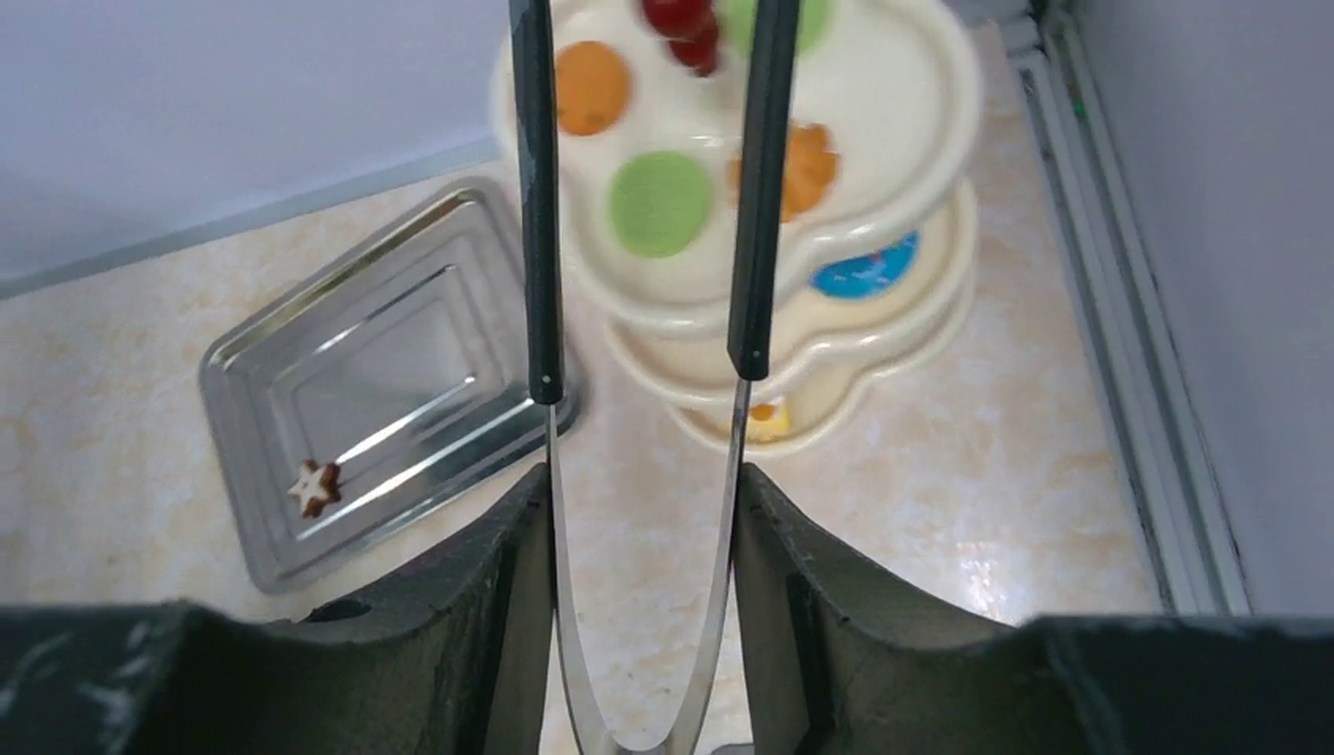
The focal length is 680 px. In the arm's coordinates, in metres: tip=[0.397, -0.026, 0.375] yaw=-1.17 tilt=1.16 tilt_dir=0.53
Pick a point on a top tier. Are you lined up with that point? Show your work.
Top tier: pixel (886, 85)
Going straight down, the gripper lands at: (793, 542)
Offset right in the image ≈ 0.067 m
Offset up in the image ≈ 0.163 m
Image right, in the arm's axes = (cos(yaw), sin(yaw)) = (cos(-1.17), sin(-1.17)) = (0.390, -0.921)
Image up, in the arm's axes = (-sin(yaw), cos(yaw)) = (0.921, 0.390)
Move = offset right × image right + offset up × image up = 0.067 × (0.390, -0.921) + 0.163 × (0.921, 0.390) = (0.176, 0.002) m
Target = tip + move = (0.397, -0.026) + (0.176, 0.002) = (0.573, -0.024) m
Distance to move = √(0.176² + 0.002²) = 0.176 m
Lined up (within 0.02 m)? 0.176 ≥ 0.02, so no
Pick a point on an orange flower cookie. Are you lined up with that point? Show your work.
Orange flower cookie: pixel (590, 66)
Going straight down, the gripper lands at: (793, 542)
Offset right in the image ≈ -0.056 m
Offset up in the image ≈ 0.195 m
Image right, in the arm's axes = (cos(yaw), sin(yaw)) = (cos(-1.17), sin(-1.17)) = (0.390, -0.921)
Image up, in the arm's axes = (-sin(yaw), cos(yaw)) = (0.921, 0.390)
Move = offset right × image right + offset up × image up = -0.056 × (0.390, -0.921) + 0.195 × (0.921, 0.390) = (0.158, 0.128) m
Target = tip + move = (0.397, -0.026) + (0.158, 0.128) = (0.555, 0.102) m
Distance to move = √(0.158² + 0.128²) = 0.203 m
Lined up (within 0.02 m)? 0.203 ≥ 0.02, so no
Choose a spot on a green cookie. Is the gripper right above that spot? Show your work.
Green cookie: pixel (659, 203)
Going straight down, the gripper lands at: (793, 542)
Offset right in the image ≈ -0.026 m
Offset up in the image ≈ 0.127 m
Image right, in the arm's axes = (cos(yaw), sin(yaw)) = (cos(-1.17), sin(-1.17)) = (0.390, -0.921)
Image up, in the arm's axes = (-sin(yaw), cos(yaw)) = (0.921, 0.390)
Move = offset right × image right + offset up × image up = -0.026 × (0.390, -0.921) + 0.127 × (0.921, 0.390) = (0.107, 0.073) m
Target = tip + move = (0.397, -0.026) + (0.107, 0.073) = (0.504, 0.047) m
Distance to move = √(0.107² + 0.073²) = 0.130 m
Lined up (within 0.02 m)? 0.130 ≥ 0.02, so no
